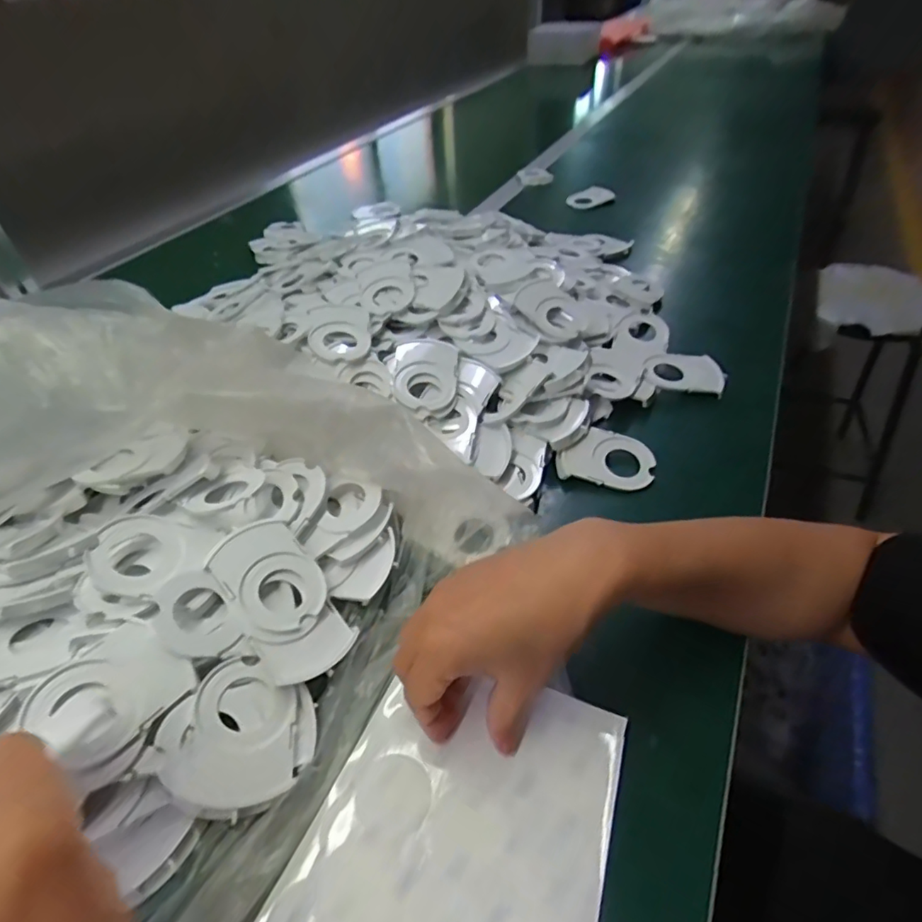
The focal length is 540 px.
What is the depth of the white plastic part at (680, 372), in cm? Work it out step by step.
Endpoints: (646, 367), (726, 378)
True size ≈ 7.9 cm
Size in pixels = √((726 - 646)² + (378 - 367)²) = 81 px
Distance from the camera = focal length · true size / size in pixels = 540 · 7.9 / 81 = 52.7 cm
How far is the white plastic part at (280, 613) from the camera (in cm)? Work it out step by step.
Endpoints: (239, 529), (324, 672)
True size ≈ 10.6 cm
Size in pixels = √((324 - 239)² + (672 - 529)²) = 166 px
Distance from the camera = focal length · true size / size in pixels = 540 · 10.6 / 166 = 34.5 cm
